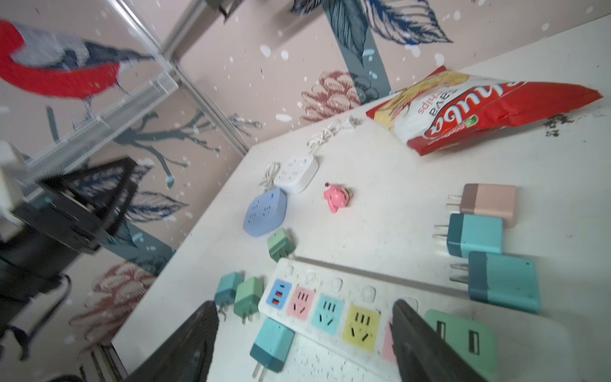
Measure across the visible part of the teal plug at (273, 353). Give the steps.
Physical size: about 4.5 cm
Edge pixels: (253, 344), (285, 359)
Apparent size = sqrt((285 - 253)^2 + (359 - 344)^2) = 35 px
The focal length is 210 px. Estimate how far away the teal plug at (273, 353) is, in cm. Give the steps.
Depth = focal length * physical size / apparent size = 210 * 4.5 / 35 = 27.0 cm
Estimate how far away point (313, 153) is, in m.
0.574
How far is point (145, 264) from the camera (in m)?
0.662
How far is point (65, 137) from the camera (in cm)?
55.9
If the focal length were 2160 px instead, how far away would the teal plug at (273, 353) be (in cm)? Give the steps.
Depth = focal length * physical size / apparent size = 2160 * 4.5 / 35 = 277.7 cm
